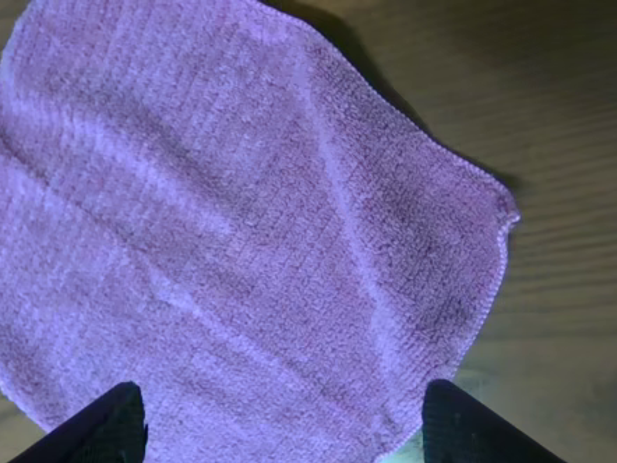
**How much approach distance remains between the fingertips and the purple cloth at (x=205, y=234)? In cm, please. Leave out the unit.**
15.5

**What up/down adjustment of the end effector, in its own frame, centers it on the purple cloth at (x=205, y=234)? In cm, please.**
2.4 down

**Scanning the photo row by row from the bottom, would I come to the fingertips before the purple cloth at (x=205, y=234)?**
yes

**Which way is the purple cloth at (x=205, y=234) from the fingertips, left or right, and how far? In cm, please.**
4.0 left

